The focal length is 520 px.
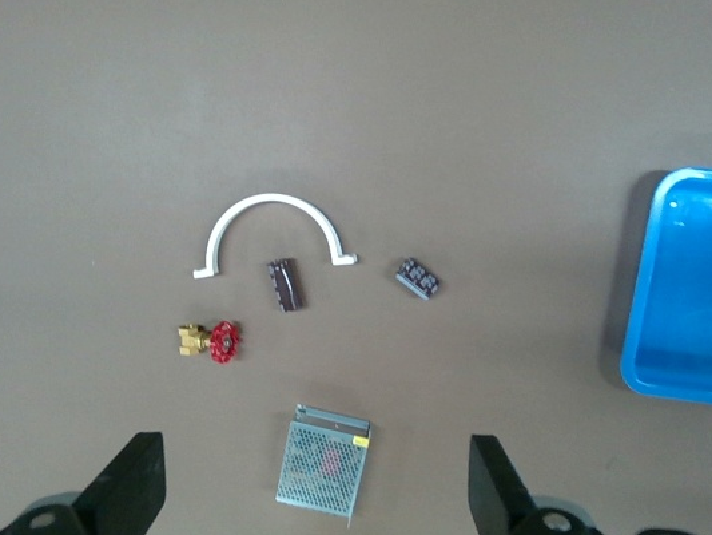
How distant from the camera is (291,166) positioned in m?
0.63

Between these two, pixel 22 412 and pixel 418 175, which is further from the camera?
pixel 22 412

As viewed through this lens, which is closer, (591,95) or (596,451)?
(591,95)

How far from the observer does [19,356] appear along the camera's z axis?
687mm

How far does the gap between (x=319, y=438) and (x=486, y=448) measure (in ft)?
1.75

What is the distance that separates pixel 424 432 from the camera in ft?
2.18

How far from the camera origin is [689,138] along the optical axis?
1.946 ft

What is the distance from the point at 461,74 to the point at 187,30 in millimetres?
330

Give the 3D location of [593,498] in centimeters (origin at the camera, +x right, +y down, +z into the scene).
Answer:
(30.4, 29.5, 66.1)

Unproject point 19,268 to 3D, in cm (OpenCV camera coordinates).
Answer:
(-44.3, 0.1, 66.9)

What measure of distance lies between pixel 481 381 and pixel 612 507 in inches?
9.33

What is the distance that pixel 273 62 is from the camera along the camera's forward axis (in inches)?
24.09

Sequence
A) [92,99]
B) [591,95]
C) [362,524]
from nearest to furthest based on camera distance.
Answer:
[591,95]
[92,99]
[362,524]

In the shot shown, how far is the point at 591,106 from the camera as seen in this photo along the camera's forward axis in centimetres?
59.6

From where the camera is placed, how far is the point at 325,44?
60.6cm

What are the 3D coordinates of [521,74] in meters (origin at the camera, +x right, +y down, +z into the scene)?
(0.190, -0.222, 0.596)

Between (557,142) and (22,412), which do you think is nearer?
(557,142)

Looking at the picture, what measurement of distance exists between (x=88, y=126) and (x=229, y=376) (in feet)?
1.18

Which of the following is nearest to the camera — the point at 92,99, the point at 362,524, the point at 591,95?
the point at 591,95

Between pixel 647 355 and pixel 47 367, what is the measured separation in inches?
30.35

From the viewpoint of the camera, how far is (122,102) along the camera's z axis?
2.067ft

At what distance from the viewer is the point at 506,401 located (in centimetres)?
65.1

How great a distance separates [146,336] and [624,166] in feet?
2.05
